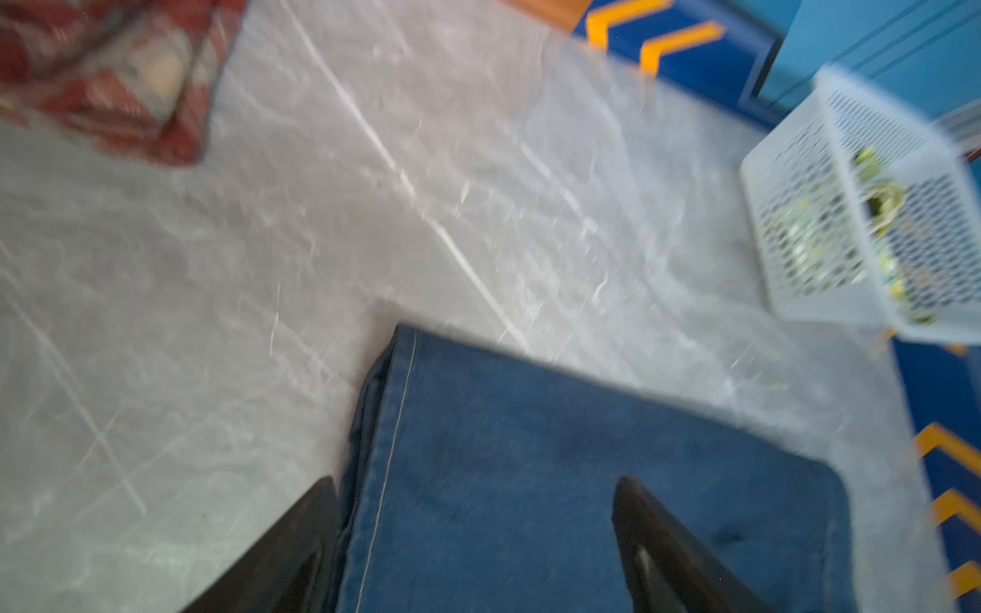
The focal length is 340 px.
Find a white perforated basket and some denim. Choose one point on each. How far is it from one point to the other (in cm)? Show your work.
White perforated basket: at (825, 275), depth ≈ 34.1 cm
Denim: at (495, 448), depth ≈ 23.5 cm
Offset in the image plane ≈ 35.5 cm
Depth offset = 34.1 − 23.5 = 10.6 cm
Total distance = √(offset in the image plane² + depth offset²) = √(35.5² + 10.6²) = 37.0 cm
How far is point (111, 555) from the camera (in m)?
0.161
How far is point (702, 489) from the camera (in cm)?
29.1
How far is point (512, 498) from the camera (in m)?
0.233
